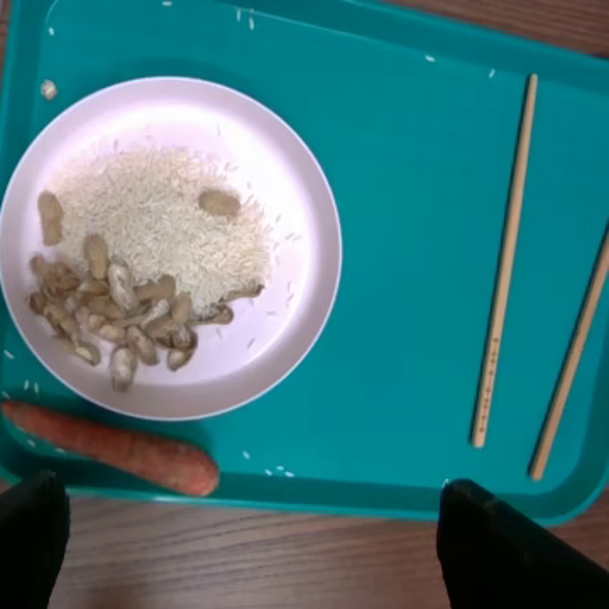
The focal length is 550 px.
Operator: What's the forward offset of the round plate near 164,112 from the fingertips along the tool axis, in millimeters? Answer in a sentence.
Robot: Along the tool axis, the round plate near 164,112 sits beyond the tool tip by 246mm.
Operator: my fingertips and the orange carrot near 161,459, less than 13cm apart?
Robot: no
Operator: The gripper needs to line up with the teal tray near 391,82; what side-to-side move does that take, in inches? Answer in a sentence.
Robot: Seen from the wrist camera, the teal tray near 391,82 is offset from the fingertips by 3.2in to the right.
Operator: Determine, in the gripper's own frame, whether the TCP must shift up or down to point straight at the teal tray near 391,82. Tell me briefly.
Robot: The gripper should go up.
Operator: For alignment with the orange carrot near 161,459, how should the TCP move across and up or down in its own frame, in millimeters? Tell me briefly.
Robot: You'd move 51mm to the left and 137mm down.
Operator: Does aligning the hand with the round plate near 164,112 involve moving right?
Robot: no
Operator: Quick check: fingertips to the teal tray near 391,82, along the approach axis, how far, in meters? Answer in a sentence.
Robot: The forward distance from the fingertips along the approach axis to the teal tray near 391,82 is 0.287m.
